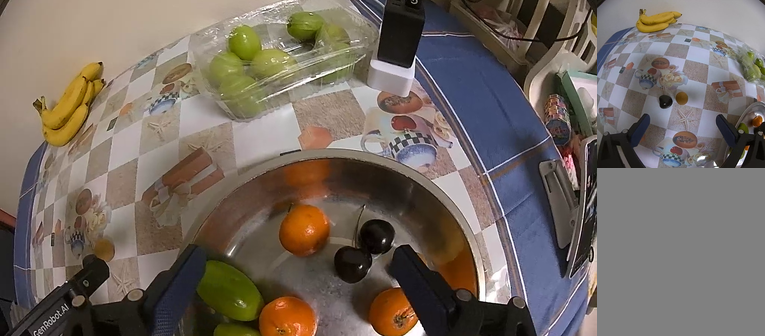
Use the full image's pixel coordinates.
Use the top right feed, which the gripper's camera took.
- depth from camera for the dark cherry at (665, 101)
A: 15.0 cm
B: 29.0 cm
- A
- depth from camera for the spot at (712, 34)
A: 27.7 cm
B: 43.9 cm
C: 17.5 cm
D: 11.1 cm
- A
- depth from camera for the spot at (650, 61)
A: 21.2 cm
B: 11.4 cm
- A
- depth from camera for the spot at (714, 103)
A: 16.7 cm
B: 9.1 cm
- A
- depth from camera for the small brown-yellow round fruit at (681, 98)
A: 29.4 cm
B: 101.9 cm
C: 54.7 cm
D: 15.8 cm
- D
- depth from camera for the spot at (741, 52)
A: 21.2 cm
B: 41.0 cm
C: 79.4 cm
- A
